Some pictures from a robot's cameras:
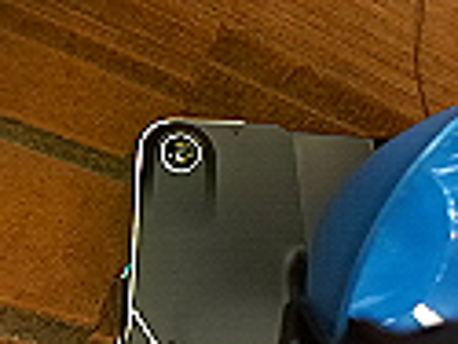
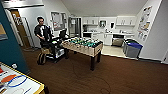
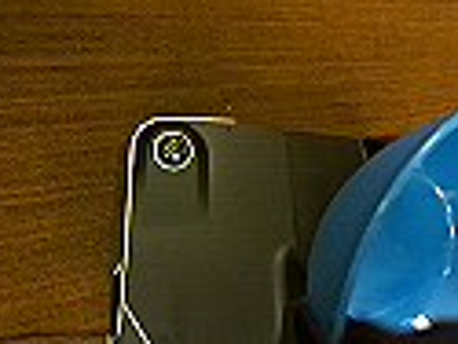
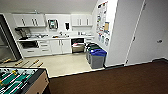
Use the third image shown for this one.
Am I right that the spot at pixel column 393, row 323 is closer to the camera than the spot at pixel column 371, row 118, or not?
yes
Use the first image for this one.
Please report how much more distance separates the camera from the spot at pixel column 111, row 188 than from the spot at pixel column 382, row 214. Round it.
60 cm
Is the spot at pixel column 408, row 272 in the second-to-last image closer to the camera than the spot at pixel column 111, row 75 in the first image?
yes
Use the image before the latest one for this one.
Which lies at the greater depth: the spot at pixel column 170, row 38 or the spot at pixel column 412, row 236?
the spot at pixel column 170, row 38
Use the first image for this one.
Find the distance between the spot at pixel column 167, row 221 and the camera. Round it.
46 cm
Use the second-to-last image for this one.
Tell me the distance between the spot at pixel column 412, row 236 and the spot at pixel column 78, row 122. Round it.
57 cm
